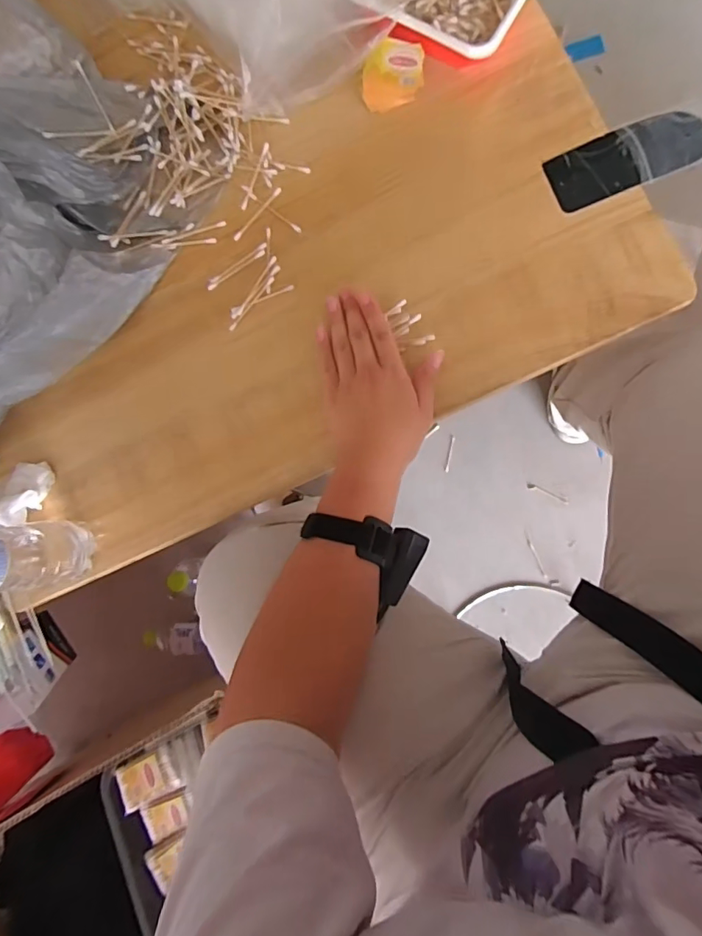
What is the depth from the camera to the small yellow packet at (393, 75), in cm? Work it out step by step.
Edges: (387, 37), (387, 112)
Real size parallel to the image plane ≈ 7.6 cm
Size in the image = 112 − 37 = 75 px
Focal length ≈ 500 px
Distance = focal length × real size ÷ size in the image = 500 × 7.6 ÷ 75 = 50.7 cm
